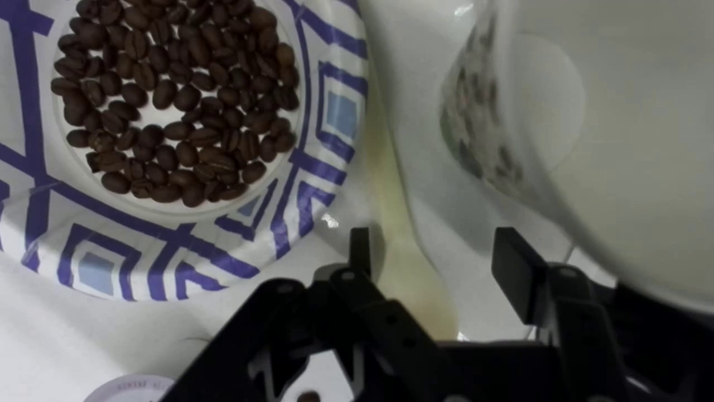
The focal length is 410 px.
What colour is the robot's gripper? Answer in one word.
Black
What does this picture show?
A black gripper is over a pale spoon on a white surface, with a patterned plate of coffee beans on one side and white containers on the other.
which is nearer, pixel (498, 105) or the spoon at (396, 218)
Pixel (498, 105)
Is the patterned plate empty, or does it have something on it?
It has coffee beans on it.
How far is the spoon at (396, 218) located from pixel (245, 194)?
6.4 centimetres
